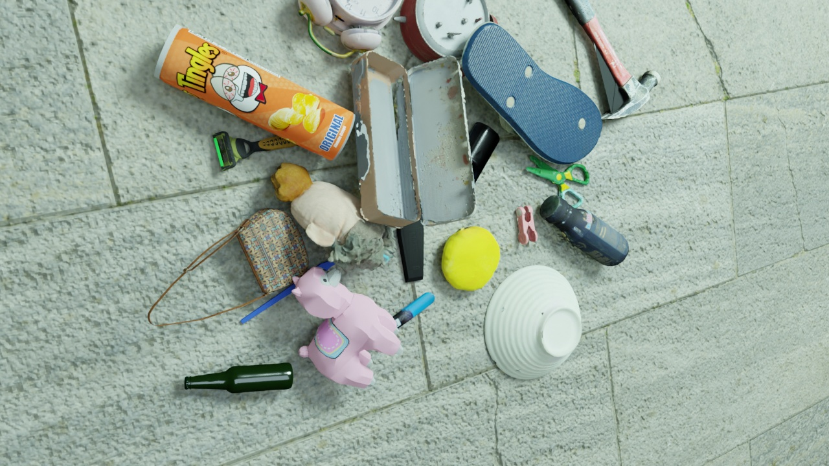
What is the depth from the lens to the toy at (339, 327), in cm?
72.4
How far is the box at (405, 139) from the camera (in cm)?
71.4
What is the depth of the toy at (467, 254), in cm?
83.4
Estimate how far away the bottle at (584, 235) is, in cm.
91.0
